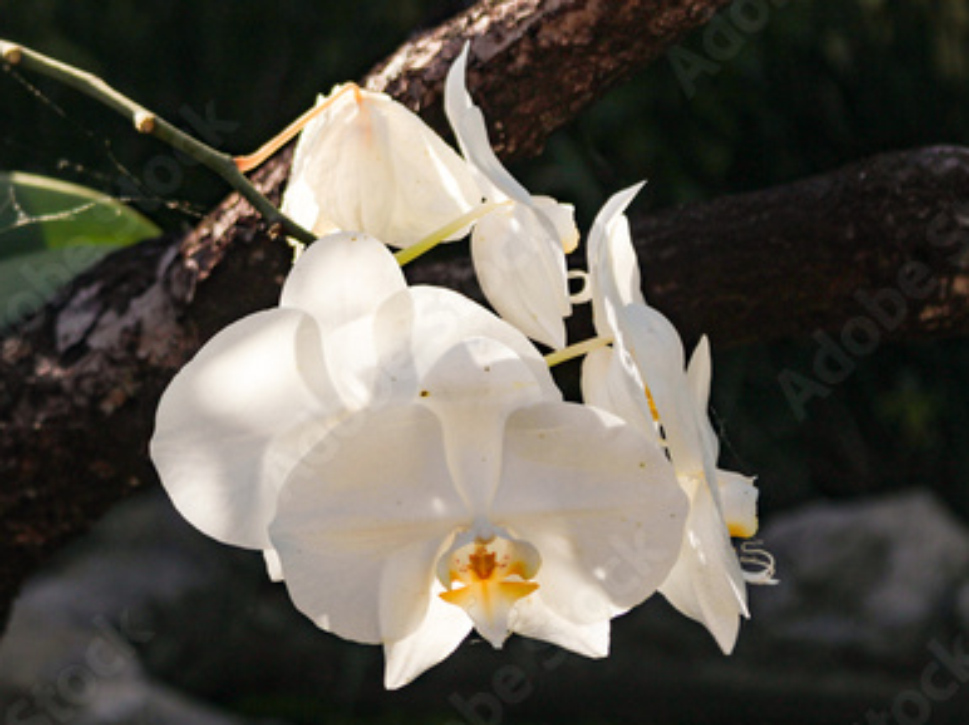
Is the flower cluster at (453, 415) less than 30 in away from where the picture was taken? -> Yes
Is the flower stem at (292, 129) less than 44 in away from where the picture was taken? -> Yes
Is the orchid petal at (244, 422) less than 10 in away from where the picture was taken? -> No
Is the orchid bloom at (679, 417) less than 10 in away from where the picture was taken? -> No
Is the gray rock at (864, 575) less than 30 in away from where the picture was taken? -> No
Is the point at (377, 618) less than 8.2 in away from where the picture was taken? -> No
